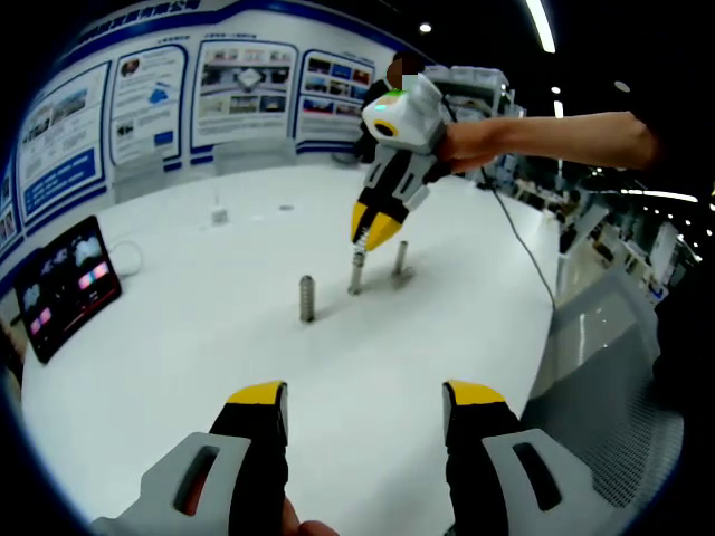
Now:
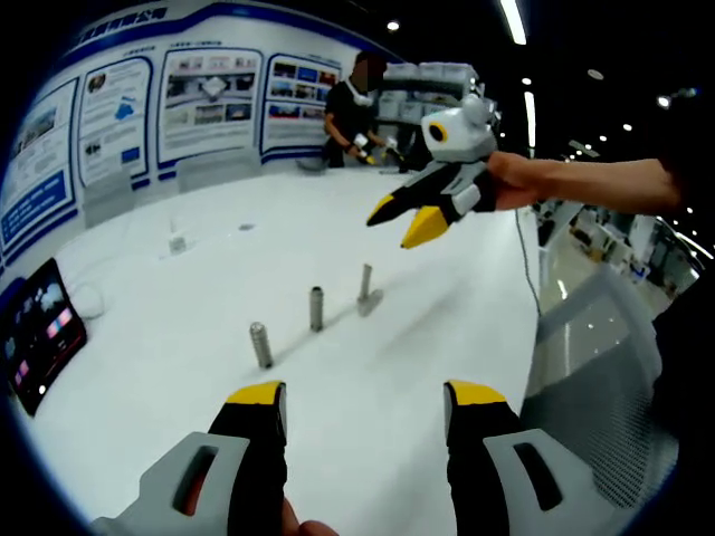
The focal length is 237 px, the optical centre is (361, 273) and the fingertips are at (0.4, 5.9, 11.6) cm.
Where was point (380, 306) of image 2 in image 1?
[412, 280]
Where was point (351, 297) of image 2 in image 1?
[386, 270]
